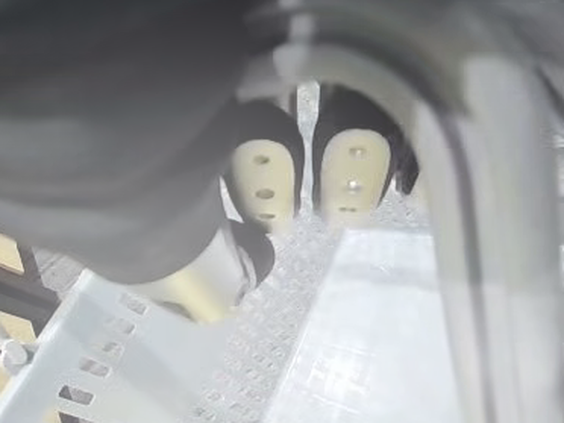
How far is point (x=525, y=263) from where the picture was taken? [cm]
6.4cm
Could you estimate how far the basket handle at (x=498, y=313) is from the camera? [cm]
6.8cm
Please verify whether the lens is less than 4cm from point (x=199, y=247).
no
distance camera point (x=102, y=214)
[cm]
6.4cm
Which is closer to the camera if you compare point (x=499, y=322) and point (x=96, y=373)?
point (x=499, y=322)
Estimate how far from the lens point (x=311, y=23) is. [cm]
6.4cm
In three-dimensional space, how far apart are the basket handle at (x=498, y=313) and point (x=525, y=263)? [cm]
0.9cm
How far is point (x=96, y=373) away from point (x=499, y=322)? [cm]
22.4cm
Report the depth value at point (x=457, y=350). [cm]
7.5cm
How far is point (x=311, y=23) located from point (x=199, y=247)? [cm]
4.2cm
